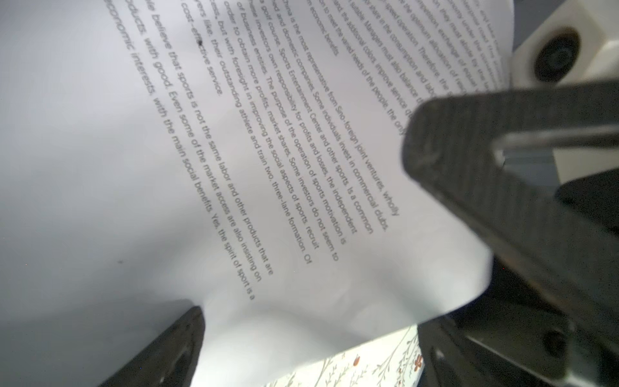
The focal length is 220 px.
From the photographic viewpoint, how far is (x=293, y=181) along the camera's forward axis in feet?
0.333

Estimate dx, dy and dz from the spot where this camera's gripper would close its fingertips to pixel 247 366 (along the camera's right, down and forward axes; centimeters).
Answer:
(-2.9, 2.6, 0.9)

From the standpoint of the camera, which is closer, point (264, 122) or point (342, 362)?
point (264, 122)

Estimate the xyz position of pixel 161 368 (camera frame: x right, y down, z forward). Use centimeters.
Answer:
(-4.7, 5.1, 6.8)

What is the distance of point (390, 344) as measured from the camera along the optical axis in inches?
7.38

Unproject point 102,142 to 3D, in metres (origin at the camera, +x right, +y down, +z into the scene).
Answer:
(-0.072, -0.017, 0.075)

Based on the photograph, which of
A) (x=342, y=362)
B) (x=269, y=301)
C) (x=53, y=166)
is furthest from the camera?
(x=342, y=362)

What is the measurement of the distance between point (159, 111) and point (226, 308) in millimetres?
81

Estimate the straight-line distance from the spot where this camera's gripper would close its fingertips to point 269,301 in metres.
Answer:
0.020

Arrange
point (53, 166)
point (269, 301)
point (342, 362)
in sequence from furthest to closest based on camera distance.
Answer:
1. point (342, 362)
2. point (269, 301)
3. point (53, 166)

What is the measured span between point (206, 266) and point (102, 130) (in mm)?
60

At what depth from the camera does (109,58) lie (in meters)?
0.075

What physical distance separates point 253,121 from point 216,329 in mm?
88

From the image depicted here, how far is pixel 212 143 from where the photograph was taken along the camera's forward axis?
0.306 feet

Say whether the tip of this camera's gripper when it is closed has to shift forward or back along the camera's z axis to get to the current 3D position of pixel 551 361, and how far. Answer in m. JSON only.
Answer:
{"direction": "back", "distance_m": 0.022}

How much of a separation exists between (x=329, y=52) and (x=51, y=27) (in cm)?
9.8

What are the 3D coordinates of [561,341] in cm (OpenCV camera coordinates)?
(8.3, 4.6, 7.2)

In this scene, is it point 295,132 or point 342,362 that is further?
point 342,362

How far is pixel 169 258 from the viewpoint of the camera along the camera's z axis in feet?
0.287

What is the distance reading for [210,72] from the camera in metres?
0.092

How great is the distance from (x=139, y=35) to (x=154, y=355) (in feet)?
0.337

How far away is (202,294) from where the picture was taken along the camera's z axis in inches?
3.67

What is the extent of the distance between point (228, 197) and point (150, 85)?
1.92 inches

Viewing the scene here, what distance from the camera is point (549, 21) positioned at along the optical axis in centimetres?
9.9

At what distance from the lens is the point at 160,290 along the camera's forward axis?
0.086 m

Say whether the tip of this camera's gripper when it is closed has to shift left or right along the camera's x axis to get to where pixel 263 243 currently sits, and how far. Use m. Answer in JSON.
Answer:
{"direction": "left", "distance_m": 0.021}
